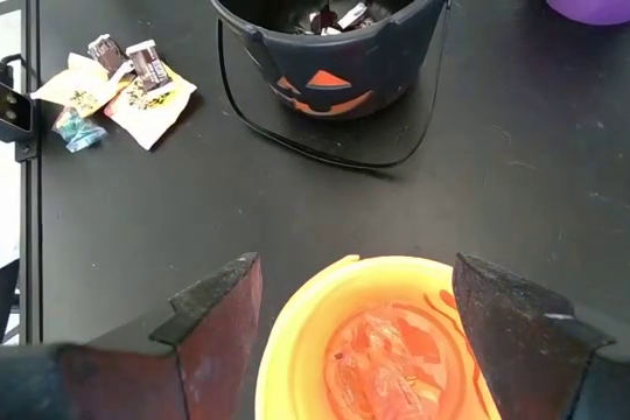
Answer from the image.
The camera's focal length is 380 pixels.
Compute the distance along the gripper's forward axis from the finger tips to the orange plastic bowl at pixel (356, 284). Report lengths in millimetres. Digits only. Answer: 91
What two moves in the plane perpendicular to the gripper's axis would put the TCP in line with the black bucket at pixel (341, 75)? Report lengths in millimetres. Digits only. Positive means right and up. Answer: [1, 50]
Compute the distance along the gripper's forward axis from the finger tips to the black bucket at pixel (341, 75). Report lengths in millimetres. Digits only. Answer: 172
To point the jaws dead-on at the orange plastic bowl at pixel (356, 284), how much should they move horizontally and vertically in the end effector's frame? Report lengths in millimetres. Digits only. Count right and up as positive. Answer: [8, -61]
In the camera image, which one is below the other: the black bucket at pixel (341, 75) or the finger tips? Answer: the finger tips
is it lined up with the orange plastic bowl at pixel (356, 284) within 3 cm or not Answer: no
